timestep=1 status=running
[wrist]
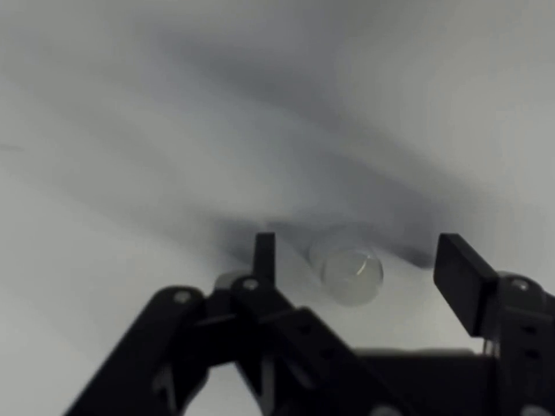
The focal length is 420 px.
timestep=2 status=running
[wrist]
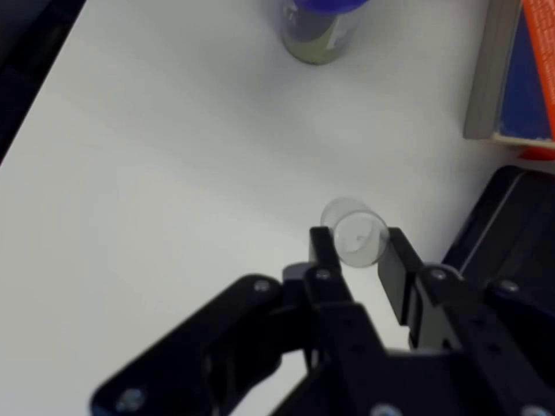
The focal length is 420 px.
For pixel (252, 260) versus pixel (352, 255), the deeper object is pixel (252, 260).
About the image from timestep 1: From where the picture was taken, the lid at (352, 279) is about 7 inches away.
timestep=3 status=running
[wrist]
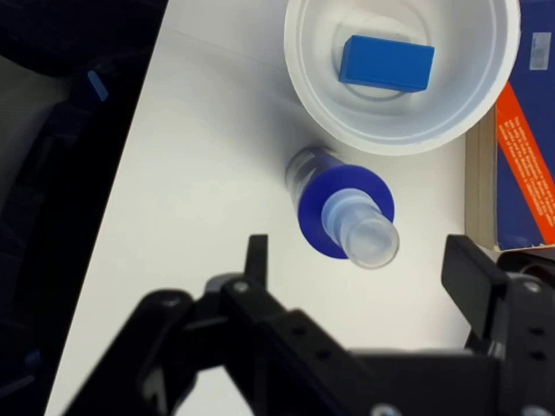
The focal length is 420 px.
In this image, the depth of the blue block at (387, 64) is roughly 12 inches.
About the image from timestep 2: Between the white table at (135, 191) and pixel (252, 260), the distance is 4 inches.
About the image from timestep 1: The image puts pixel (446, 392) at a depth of 3 inches.
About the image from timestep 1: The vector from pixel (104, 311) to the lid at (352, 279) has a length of 4 inches.
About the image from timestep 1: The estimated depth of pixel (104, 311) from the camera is 7 inches.
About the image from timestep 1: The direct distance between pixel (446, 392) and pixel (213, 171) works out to 5 inches.
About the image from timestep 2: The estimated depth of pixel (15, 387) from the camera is 15 inches.
